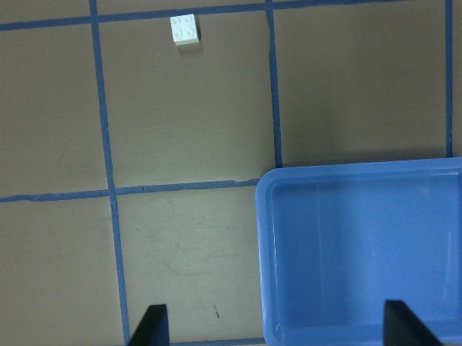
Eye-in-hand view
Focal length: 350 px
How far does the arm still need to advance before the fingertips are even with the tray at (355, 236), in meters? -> 0.343 m.
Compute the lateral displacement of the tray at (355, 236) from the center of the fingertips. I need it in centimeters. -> 14.3 cm right.
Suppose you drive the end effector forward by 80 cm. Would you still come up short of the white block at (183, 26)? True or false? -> False.
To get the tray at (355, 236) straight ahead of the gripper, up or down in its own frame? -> Down.
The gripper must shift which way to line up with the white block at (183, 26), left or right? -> Left.
